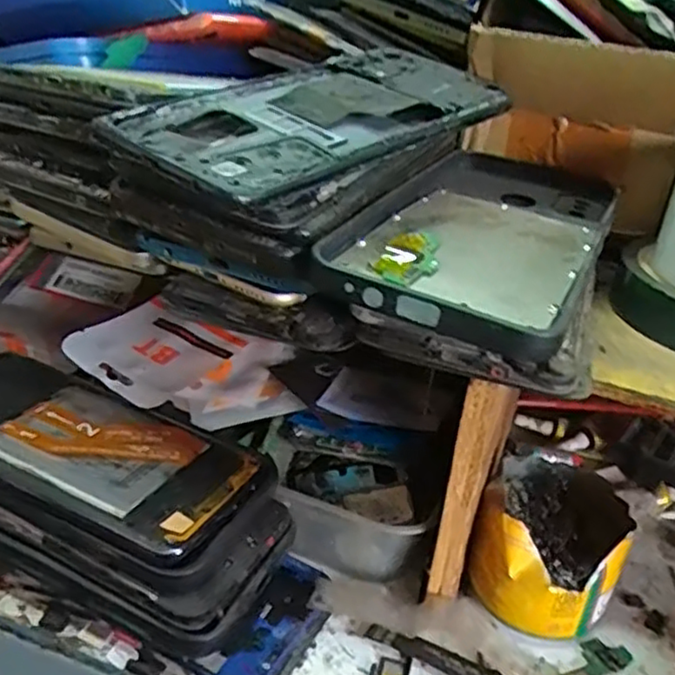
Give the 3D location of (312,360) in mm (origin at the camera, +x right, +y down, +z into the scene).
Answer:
(-14, 13, 376)

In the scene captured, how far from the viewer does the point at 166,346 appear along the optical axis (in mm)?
377

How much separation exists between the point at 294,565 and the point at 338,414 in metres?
0.08

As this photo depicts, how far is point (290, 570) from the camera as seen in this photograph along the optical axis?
1.086 feet

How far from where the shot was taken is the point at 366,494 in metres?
0.34

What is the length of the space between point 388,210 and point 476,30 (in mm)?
89

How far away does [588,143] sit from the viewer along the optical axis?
0.31 metres

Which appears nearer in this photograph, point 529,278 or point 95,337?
point 529,278

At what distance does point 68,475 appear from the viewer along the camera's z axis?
28.1cm

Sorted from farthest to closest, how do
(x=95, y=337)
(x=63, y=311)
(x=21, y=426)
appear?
(x=63, y=311) → (x=95, y=337) → (x=21, y=426)

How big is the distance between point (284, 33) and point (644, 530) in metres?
0.34

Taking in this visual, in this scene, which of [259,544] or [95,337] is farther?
[95,337]

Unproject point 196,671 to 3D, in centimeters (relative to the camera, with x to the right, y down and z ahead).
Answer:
(-5.8, 13.7, 27.8)

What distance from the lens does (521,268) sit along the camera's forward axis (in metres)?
0.23

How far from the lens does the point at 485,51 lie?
28.5 centimetres

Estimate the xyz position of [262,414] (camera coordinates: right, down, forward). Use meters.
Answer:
(-0.038, 0.039, 0.345)

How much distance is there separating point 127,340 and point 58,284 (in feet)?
0.41

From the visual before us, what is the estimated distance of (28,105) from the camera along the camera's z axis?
25.8cm

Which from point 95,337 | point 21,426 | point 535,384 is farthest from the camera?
point 95,337

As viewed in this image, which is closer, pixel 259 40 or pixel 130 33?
pixel 130 33

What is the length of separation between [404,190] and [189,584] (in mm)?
173

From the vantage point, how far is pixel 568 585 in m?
0.29

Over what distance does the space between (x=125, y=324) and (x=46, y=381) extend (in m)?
0.06
